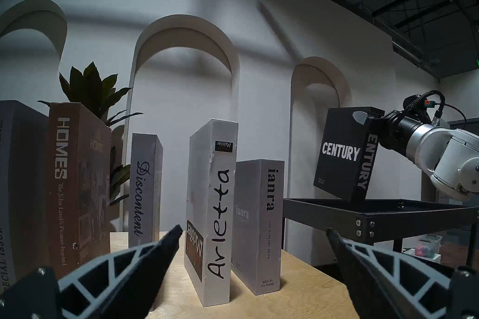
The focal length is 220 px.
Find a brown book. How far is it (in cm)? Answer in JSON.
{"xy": [79, 139], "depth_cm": 24.9}
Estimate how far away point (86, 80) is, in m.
1.037
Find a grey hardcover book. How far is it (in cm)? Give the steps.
Pixel: (257, 177)
Opposite edges: (255, 293), (260, 159)
Size in pixels = sqrt((260 - 255)^2 + (293 - 159)^2) = 134 px
Physical size ≈ 22.0 cm
Depth = focal length * physical size / size in pixels = 220 * 22.0 / 134 = 36.1 cm
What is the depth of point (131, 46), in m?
1.412
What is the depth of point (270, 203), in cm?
36.1
